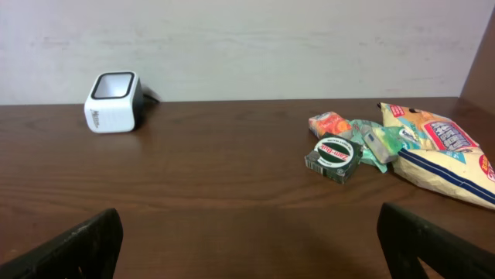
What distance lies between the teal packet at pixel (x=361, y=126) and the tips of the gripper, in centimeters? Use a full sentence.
The Euclidean distance from the gripper fingertips to the teal packet at pixel (x=361, y=126) is 39.9 cm.
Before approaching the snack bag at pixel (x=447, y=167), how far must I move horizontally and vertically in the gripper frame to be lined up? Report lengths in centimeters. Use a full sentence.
The sideways and vertical offset from the gripper's axis to the snack bag at pixel (x=447, y=167) is 25.5 cm right and 9.3 cm down.
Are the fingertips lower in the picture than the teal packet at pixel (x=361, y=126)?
Yes.
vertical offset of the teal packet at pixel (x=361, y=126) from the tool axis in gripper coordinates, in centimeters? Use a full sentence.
The gripper's vertical error to the teal packet at pixel (x=361, y=126), expressed in its own frame, is 9.1 cm down.
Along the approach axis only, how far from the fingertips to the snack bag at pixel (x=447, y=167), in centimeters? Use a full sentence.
The forward offset of the snack bag at pixel (x=447, y=167) from the gripper's fingertips along the gripper's pointing direction is 20.2 cm.
